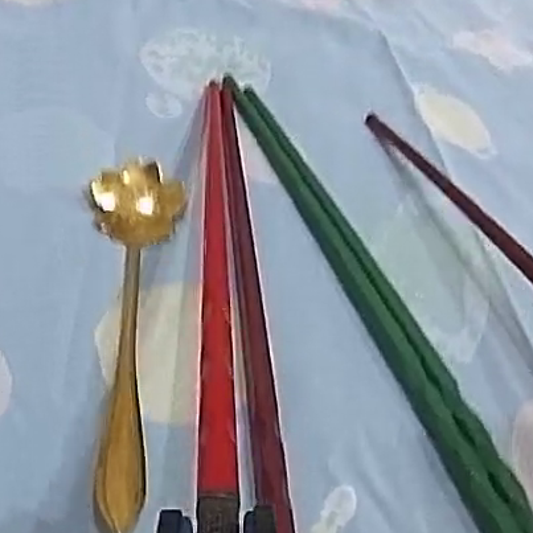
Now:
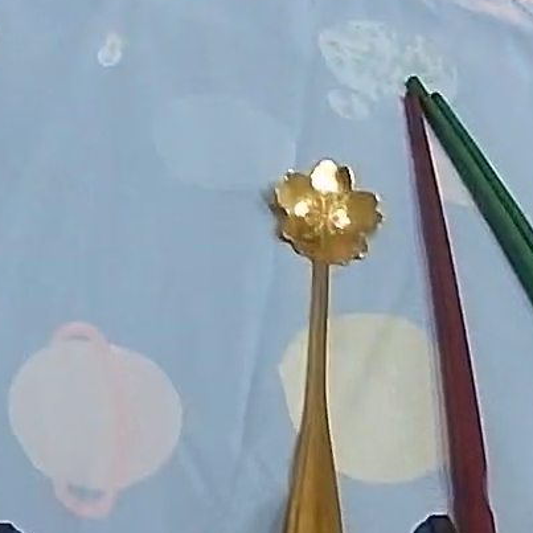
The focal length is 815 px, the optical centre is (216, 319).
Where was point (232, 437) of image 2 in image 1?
[52, 394]
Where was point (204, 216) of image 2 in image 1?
[31, 215]
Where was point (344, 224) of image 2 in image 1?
[151, 212]
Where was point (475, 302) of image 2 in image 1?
[273, 266]
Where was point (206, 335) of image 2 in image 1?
[32, 314]
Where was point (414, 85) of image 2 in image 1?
[227, 82]
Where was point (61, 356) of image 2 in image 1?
out of view
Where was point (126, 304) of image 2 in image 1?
out of view
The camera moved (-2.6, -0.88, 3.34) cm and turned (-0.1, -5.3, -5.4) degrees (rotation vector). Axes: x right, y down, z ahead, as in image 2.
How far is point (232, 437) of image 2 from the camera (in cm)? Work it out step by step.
Match in image 1: (52, 394)
Lens distortion: small
Corrected for the turn = (52, 394) rotated by (0.1, 5.3, 5.4) degrees = (123, 379)
Shift in x = 123 - 232 = -109 px
Pixels from centre = 123 - 216 = -93 px
Depth = (focal length · move right - pixels from centre · move ahead) / shift = (815 · (-2.6) - (-93) · 3.34) / (-109) = (-2119 - (-310.62)) / (-109) = -1808.38 / (-109) = 16.6 cm
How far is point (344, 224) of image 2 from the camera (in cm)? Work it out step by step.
Match in image 1: (151, 212)
Lens distortion: small
Corrected for the turn = (151, 212) rotated by (0.1, 5.3, 5.4) degrees = (237, 209)
Shift in x = 237 - 344 = -107 px
Pixels from centre = 237 - 216 = 21 px
Depth = (focal length · move right - pixels from centre · move ahead) / shift = (815 · (-2.6) - 21 · 3.34) / (-107) = (-2119 - 70.14) / (-107) = -2189.14 / (-107) = 20.5 cm
